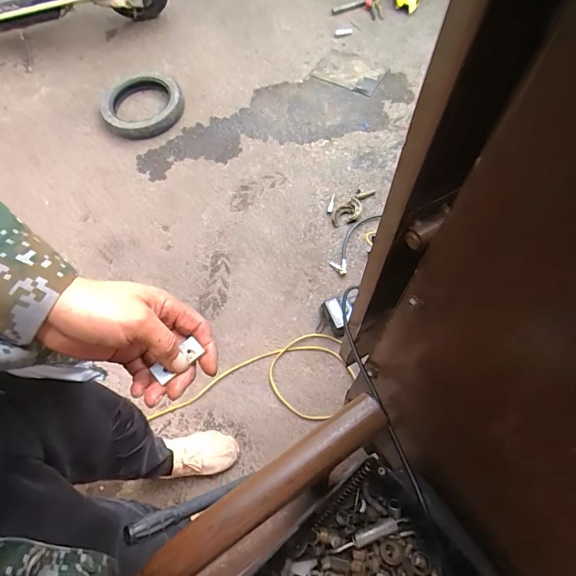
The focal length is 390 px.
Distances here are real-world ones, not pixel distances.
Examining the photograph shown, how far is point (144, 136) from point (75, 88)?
0.44 metres

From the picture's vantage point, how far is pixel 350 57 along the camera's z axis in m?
1.72

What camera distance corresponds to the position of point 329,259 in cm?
139.6

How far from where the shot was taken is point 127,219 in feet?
5.00

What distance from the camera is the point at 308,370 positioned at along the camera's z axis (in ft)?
4.05

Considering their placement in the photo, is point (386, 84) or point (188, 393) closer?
point (188, 393)

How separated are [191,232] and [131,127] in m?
0.51

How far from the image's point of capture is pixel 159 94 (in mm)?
1682

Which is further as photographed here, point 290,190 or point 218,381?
point 290,190

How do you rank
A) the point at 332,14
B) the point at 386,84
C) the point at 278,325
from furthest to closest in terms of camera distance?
the point at 332,14
the point at 386,84
the point at 278,325

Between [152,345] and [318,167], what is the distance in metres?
1.35

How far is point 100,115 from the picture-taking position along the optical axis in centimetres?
166.8

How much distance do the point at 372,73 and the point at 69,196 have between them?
136.2 centimetres

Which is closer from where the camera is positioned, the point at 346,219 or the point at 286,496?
the point at 286,496

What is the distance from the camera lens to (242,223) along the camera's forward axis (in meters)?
1.47

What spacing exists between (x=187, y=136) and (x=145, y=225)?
433mm

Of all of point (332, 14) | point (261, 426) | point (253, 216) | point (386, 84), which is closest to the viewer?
point (261, 426)

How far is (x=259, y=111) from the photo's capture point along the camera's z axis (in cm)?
166.8

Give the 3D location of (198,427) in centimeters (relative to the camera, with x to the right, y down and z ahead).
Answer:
(-27.1, 42.5, 119.7)

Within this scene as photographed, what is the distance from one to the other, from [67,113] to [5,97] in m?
0.30

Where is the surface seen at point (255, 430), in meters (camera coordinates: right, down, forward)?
(-0.098, 0.427, 1.176)

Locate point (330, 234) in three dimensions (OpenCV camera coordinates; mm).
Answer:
(155, -195, 1431)

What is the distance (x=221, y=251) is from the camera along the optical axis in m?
1.43
